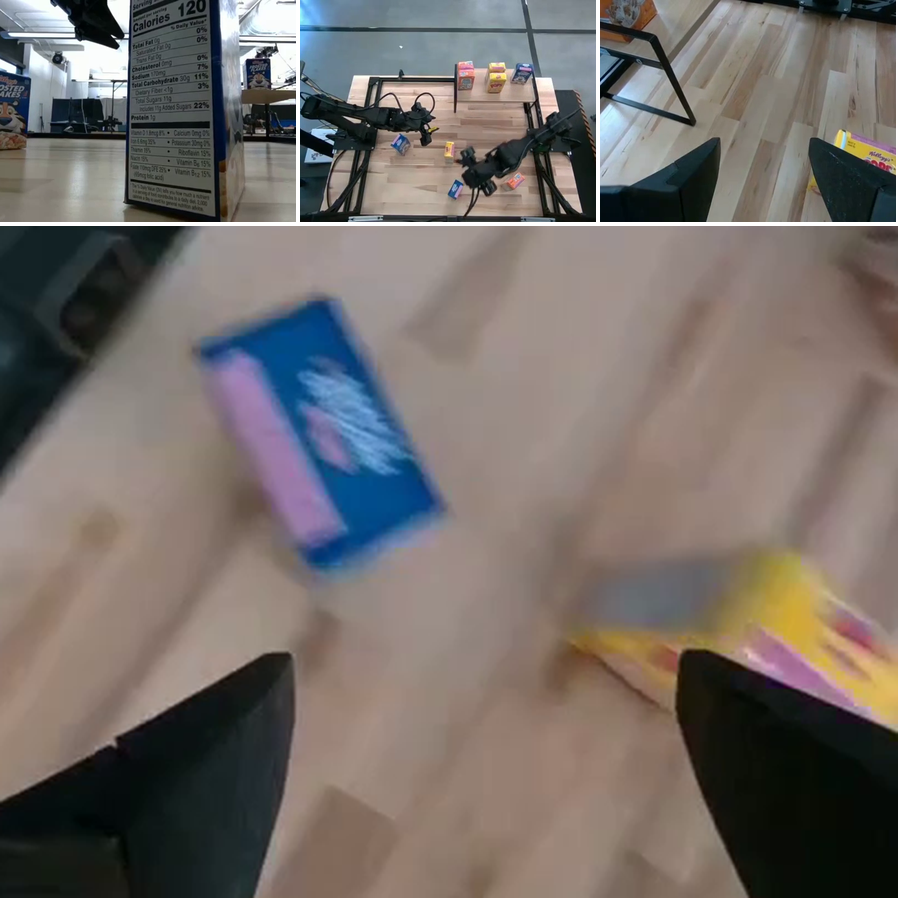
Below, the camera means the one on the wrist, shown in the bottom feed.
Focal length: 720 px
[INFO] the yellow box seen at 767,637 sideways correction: 9.4cm right
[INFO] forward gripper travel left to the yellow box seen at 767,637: 10.2cm
